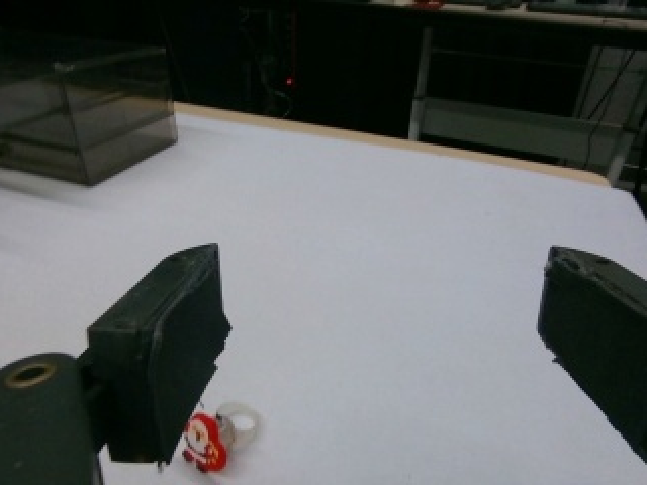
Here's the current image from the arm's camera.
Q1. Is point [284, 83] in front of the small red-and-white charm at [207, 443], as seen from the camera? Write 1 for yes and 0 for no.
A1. 0

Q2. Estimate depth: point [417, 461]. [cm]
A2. 19 centimetres

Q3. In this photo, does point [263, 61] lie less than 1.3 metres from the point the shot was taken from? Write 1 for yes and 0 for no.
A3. 0

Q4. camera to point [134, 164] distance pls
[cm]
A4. 45 centimetres

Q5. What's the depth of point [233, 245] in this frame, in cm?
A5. 33 centimetres

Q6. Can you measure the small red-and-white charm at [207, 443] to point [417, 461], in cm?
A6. 9 centimetres

